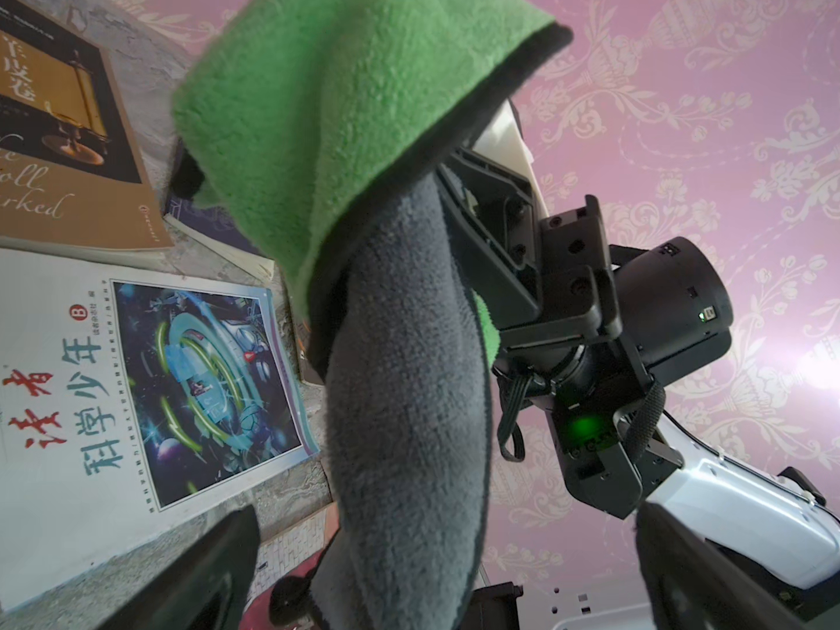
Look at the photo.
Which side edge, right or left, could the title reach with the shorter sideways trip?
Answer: Left
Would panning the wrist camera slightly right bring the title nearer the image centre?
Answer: No
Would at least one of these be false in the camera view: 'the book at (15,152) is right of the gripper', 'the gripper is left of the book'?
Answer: Yes
